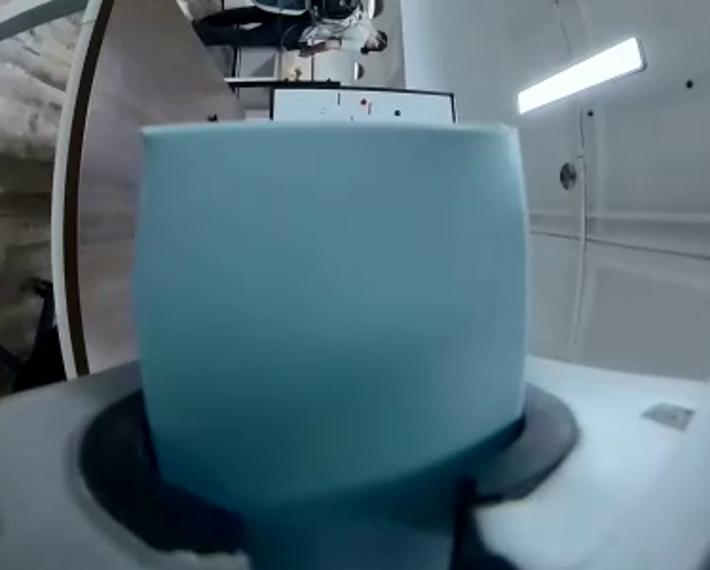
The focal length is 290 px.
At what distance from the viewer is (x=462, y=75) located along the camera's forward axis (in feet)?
9.673

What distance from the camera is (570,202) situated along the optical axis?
264.7 cm

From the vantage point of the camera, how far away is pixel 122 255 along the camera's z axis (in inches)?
13.91

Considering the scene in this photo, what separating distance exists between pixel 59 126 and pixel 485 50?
4492 mm

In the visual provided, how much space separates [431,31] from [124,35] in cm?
403.2

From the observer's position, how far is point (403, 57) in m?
2.828

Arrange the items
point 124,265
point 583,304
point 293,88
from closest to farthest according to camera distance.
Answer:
point 124,265
point 293,88
point 583,304

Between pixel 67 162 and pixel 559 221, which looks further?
pixel 559 221

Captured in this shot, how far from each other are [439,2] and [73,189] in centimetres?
453.9

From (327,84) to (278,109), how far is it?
26.7 cm

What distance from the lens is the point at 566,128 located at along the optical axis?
2440 millimetres

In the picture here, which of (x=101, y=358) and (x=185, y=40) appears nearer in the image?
(x=101, y=358)

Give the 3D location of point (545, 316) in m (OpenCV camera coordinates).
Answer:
(2.191, 0.454, 3.152)

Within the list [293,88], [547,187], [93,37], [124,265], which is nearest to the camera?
[93,37]

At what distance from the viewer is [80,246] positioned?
261 mm

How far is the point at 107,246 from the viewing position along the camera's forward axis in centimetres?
31.4

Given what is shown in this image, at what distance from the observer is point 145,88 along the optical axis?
31.7 centimetres

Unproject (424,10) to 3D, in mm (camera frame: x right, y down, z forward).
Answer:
(1039, -3460, 2612)

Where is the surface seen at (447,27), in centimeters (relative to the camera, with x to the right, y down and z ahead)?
(133.9, -324.3, 272.2)

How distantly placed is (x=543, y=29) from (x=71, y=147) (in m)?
4.358

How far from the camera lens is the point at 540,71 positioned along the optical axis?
258.3cm

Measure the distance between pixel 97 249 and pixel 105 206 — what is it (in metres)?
0.061

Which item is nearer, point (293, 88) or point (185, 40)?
point (185, 40)
